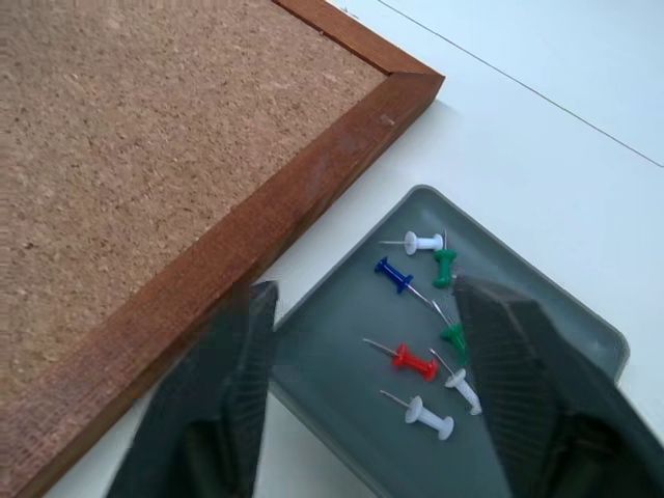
When the point at 65,311 and the point at 447,418 are compared by camera distance, the farther is the point at 447,418.
When the point at 224,240 and the point at 254,44 are compared by camera distance, the farther is the point at 254,44.
When the point at 507,469 and the point at 53,421 are compared by camera distance, the farther is the point at 53,421.
The camera sees the point at 341,176 at a depth of 6.0 in.
